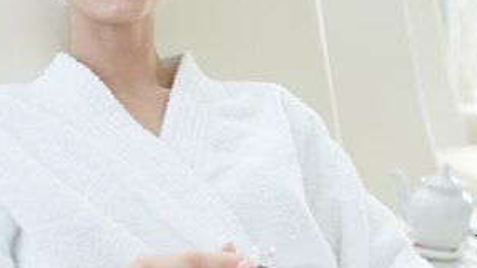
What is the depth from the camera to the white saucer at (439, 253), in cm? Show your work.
Opposite edges: (413, 247), (465, 250)
True size across the view ≈ 9.5 cm
Size in pixels = √((465 - 413)² + (250 - 247)²) = 52 px
Focal length ≈ 860 px
Distance = focal length · true size / size in pixels = 860 · 9.5 / 52 = 157.1 cm
